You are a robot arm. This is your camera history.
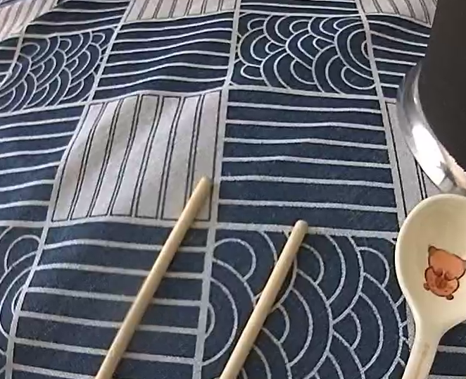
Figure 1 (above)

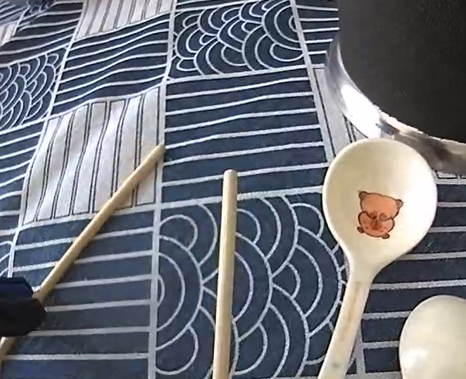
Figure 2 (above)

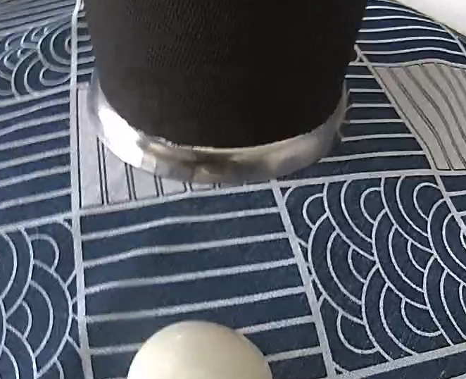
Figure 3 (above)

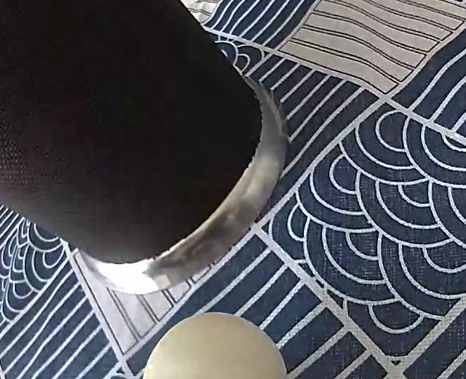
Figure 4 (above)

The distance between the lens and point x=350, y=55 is 18.6 cm.
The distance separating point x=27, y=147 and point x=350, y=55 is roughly 14.0 cm.
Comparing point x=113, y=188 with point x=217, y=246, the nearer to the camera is point x=113, y=188.
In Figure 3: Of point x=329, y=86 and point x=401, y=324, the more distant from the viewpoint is point x=329, y=86.
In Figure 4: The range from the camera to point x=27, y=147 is 11.7 cm.
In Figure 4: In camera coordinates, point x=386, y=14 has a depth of 19.3 cm.
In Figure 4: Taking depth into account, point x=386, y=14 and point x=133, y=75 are 13.6 cm apart.
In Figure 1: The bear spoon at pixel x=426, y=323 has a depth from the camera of 12.8 cm.
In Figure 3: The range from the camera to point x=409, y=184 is 17.2 cm.
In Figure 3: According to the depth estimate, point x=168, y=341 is 11.5 cm from the camera.
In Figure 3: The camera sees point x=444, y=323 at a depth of 13.5 cm.
